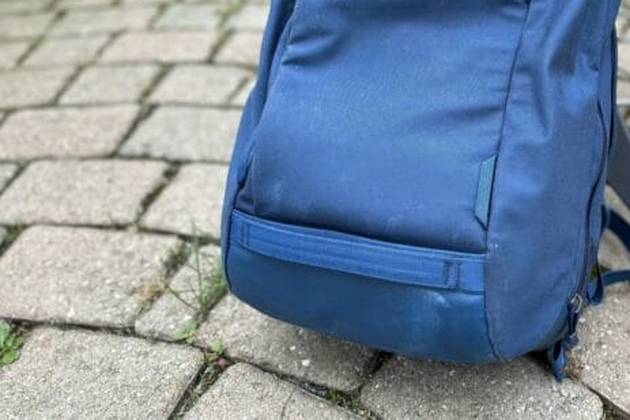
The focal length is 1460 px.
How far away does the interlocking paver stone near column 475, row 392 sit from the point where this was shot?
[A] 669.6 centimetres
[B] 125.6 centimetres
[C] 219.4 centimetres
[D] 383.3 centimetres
[B]

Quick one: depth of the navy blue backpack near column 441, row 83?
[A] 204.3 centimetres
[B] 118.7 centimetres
[B]

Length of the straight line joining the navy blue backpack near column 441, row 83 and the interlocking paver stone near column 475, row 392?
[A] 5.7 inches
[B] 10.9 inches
[B]

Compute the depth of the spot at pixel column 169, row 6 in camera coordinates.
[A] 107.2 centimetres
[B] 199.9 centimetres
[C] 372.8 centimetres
[B]

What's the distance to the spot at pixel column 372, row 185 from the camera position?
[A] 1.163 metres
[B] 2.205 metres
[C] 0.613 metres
[A]

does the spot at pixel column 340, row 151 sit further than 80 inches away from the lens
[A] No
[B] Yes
[A]

